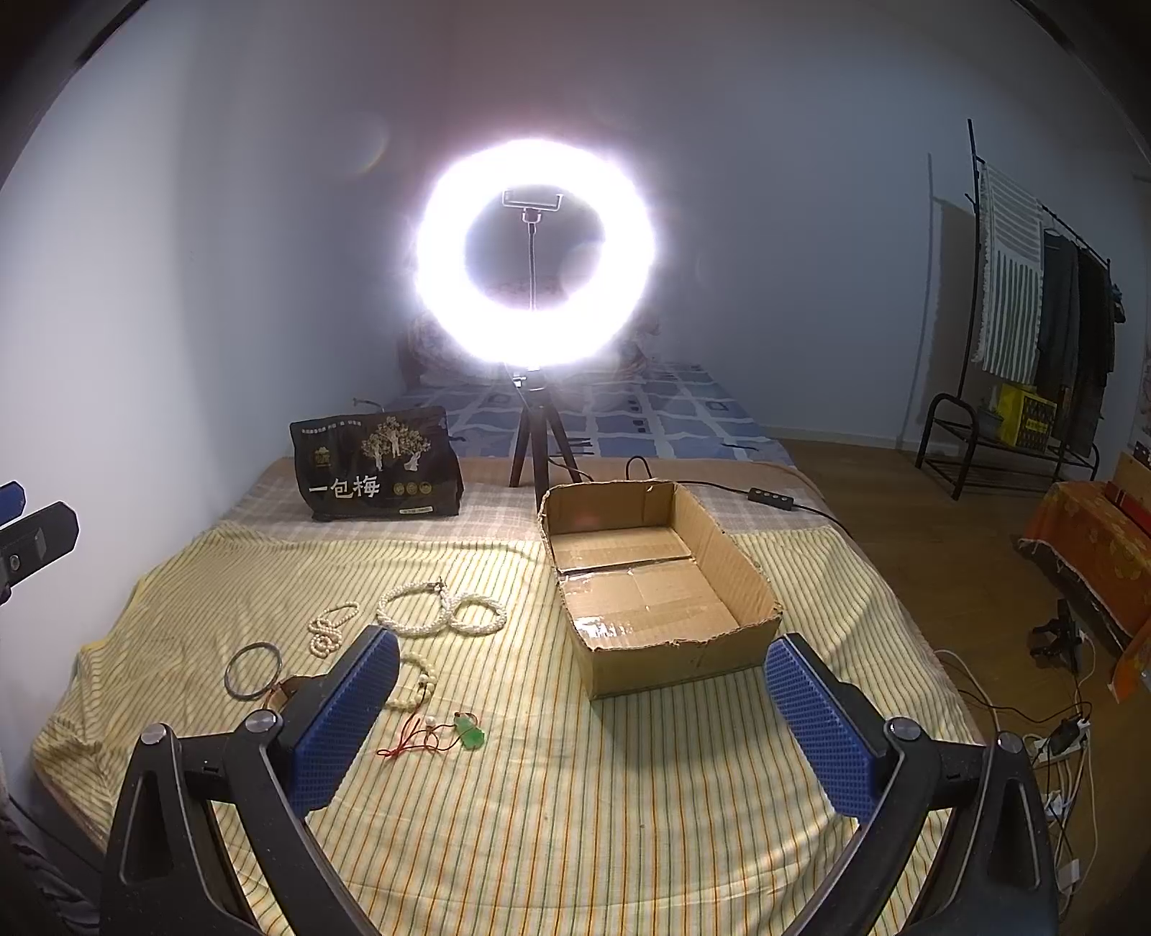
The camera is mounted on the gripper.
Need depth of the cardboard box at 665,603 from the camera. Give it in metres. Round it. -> Around 0.43 m
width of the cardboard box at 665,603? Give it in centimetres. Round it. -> Around 18 cm
